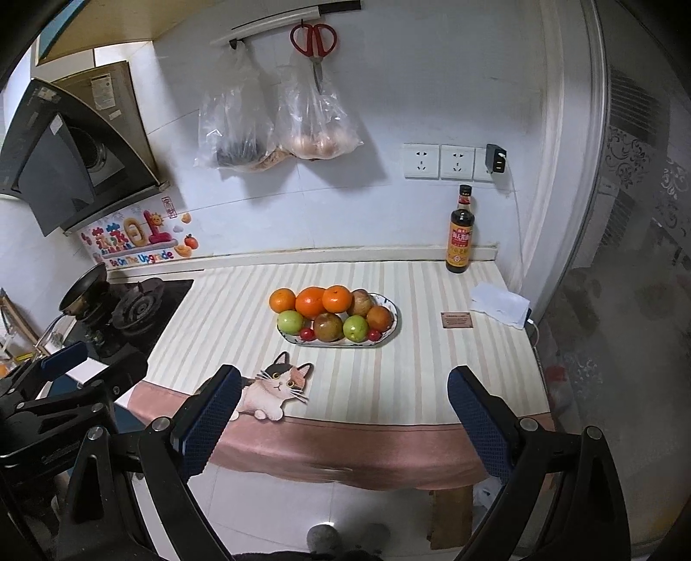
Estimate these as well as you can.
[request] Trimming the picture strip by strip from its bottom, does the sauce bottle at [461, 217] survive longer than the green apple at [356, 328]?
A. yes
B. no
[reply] A. yes
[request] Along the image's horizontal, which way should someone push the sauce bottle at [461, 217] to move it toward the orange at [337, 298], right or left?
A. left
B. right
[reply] A. left
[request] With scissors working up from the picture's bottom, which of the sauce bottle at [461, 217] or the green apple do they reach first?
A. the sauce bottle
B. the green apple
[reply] B. the green apple
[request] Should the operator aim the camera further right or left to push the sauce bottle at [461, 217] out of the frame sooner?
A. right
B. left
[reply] B. left
